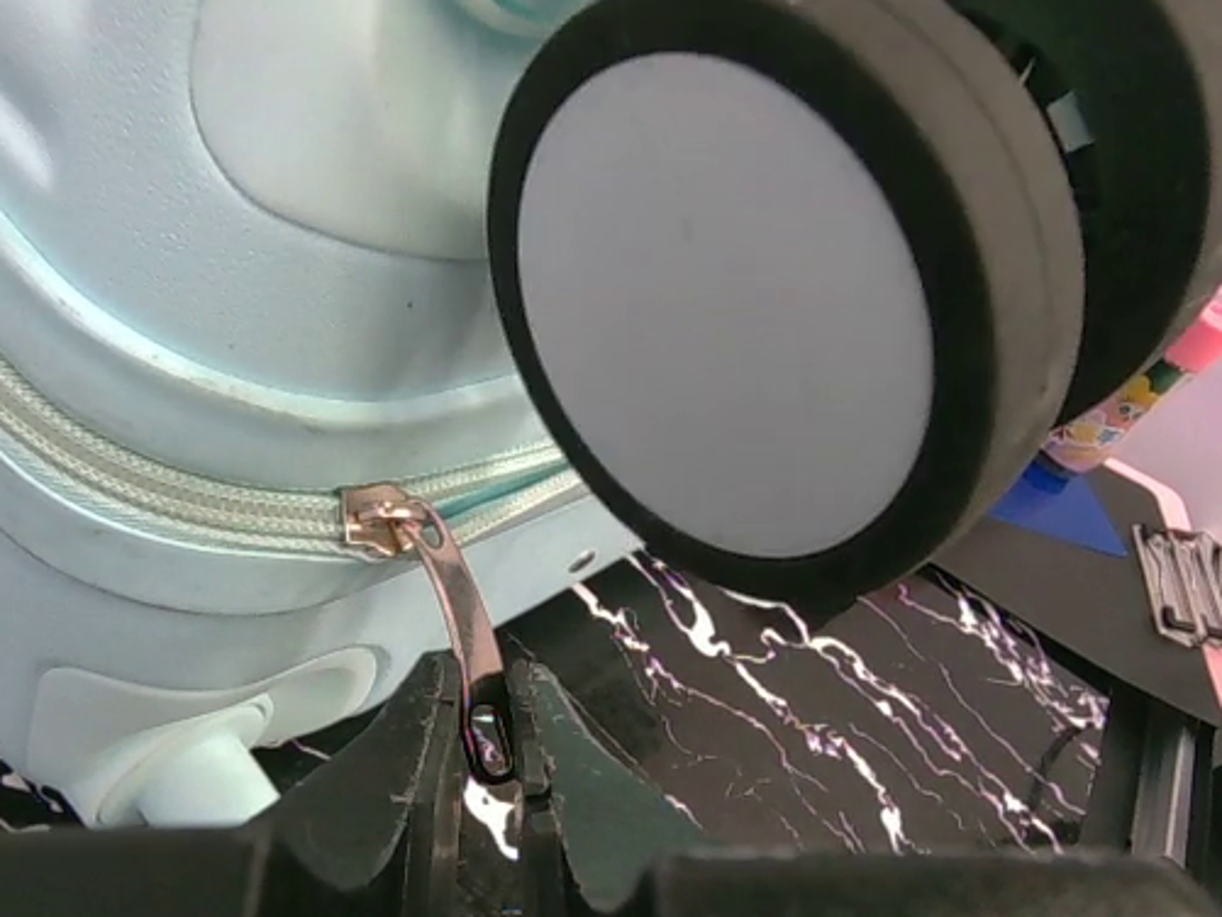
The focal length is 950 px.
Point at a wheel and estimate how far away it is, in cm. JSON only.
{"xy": [781, 220], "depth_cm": 10.1}
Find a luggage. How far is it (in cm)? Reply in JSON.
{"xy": [115, 269], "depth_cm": 13.3}
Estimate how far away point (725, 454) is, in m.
0.119
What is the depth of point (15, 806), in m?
0.229
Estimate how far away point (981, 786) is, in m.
0.403
